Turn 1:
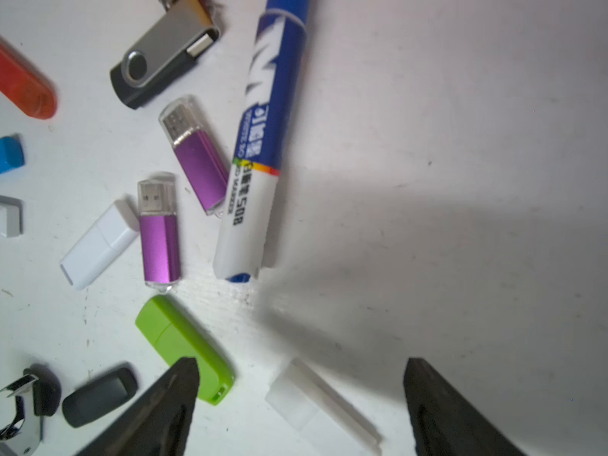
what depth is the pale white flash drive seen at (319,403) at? About 4.6 inches
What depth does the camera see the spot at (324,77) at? About 4.0 inches
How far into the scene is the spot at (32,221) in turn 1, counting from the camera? About 5.9 inches
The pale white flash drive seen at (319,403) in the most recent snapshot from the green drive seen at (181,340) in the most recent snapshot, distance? About 2.8 inches
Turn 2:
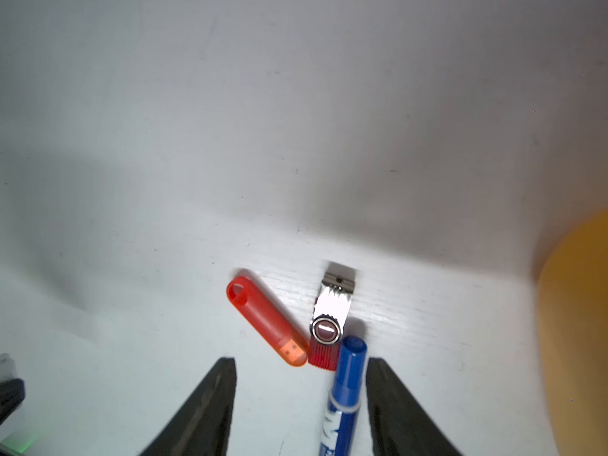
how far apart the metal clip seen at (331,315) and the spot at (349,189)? About 2.6 inches
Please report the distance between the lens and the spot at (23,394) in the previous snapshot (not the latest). About 5.7 inches
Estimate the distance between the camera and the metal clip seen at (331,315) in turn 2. About 5.6 inches
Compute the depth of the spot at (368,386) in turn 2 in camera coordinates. About 4.2 inches
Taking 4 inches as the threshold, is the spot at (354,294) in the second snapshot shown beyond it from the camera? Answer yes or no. Yes
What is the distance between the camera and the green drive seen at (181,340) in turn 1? About 4.8 inches
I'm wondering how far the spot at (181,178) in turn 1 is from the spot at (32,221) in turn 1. About 4.4 inches
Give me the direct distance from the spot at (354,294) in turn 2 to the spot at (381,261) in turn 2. About 0.9 inches
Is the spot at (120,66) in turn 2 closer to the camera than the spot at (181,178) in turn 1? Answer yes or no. No
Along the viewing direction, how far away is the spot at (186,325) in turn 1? About 4.9 inches
